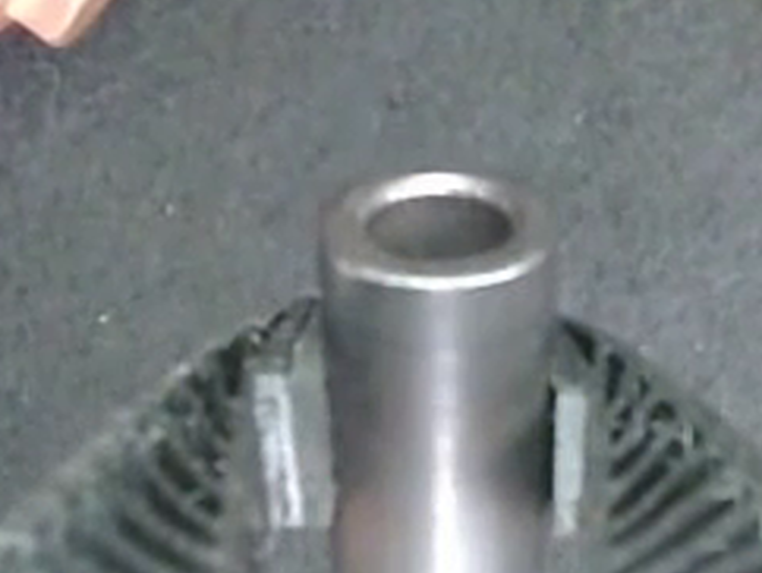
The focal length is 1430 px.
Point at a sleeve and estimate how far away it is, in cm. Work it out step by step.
Position in the image: (439, 338)
Edges: (332, 412), (546, 402)
Size in the image = sqrt((546 - 332)**2 + (412 - 402)**2) = 214 px
Real size ~ 1.8 cm
Depth = focal length * real size / size in the image = 1430 * 1.8 / 214 = 12.0 cm
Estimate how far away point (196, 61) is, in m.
0.190
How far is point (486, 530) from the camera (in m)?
0.121
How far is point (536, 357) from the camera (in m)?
0.118
